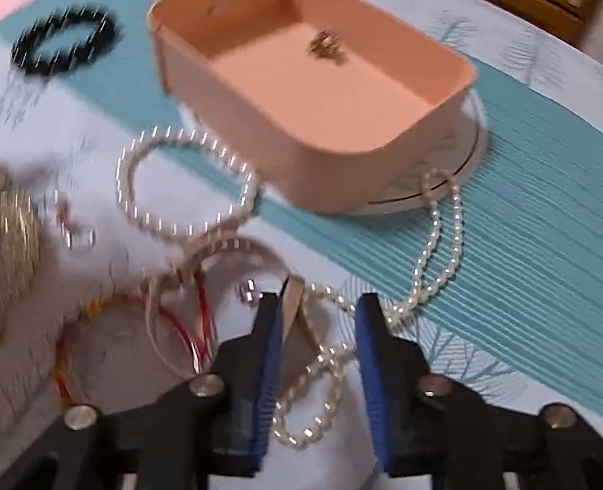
The additional distance from the camera to pixel (113, 9), beyond pixel (28, 309), is 13.0 centimetres.
As far as I can tell, pixel (491, 323) is 18.2 centimetres from the camera.
From the viewpoint of this photo, pixel (392, 165) is 19.5 centimetres away.
